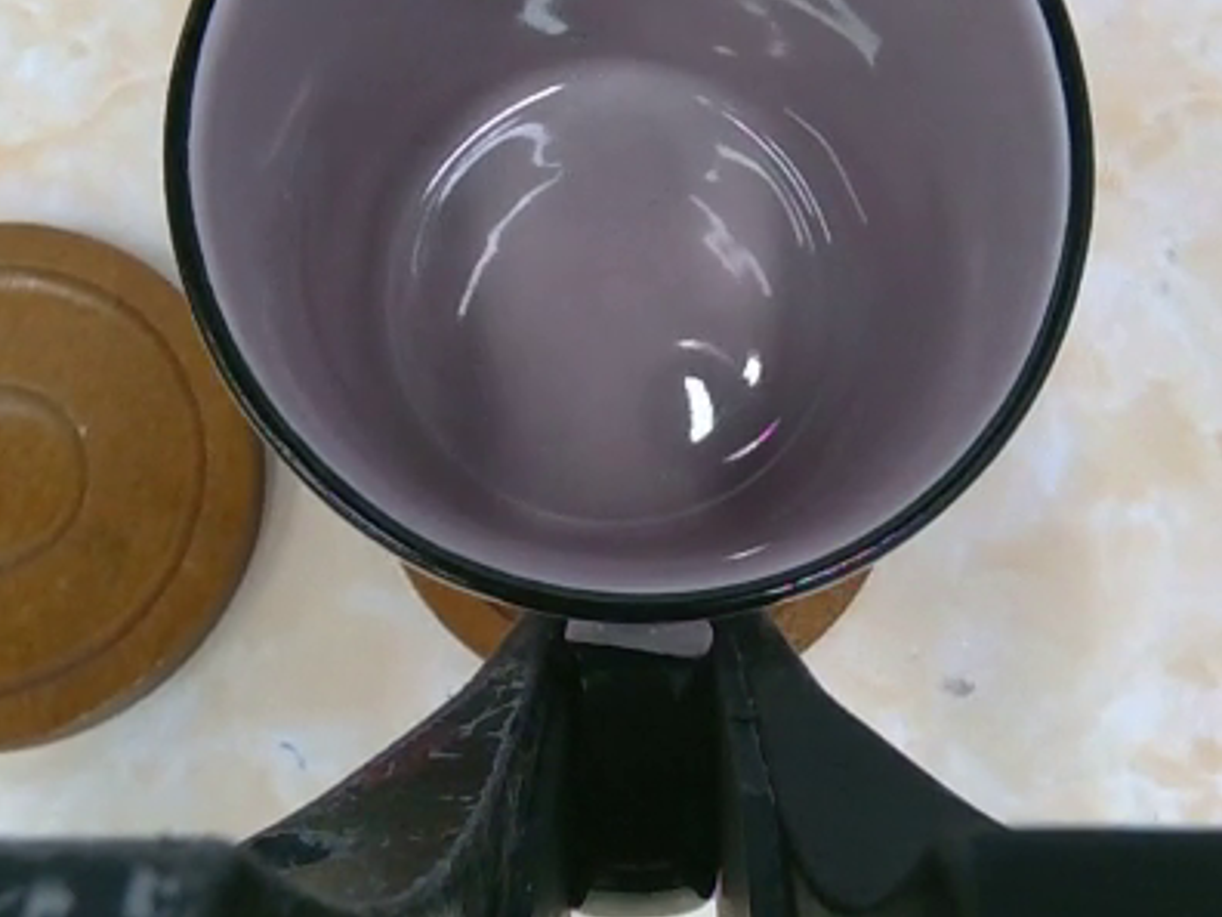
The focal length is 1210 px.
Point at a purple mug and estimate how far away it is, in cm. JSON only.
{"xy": [624, 165], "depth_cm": 15.1}
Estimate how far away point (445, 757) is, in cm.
9.3
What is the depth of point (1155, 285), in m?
0.28
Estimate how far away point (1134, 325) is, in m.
0.28
